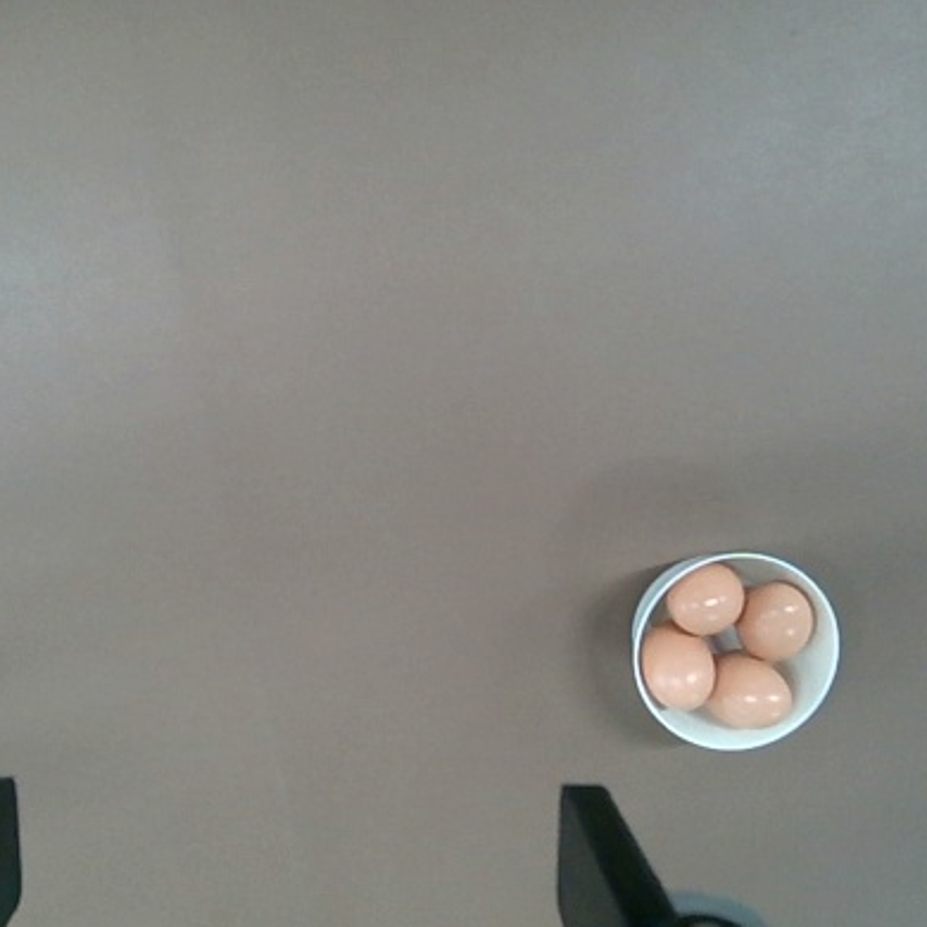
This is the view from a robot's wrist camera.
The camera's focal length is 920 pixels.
Query: Can you measure the bowl located at x=809, y=669 to the egg located at x=776, y=621, in cm?
Result: Roughly 4.0 cm.
Query: I need the width of the egg located at x=776, y=621. Answer in cm.
Result: Roughly 4.2 cm.
Query: please estimate depth for the bowl located at x=809, y=669
Answer in cm.
Result: Roughly 53.4 cm.
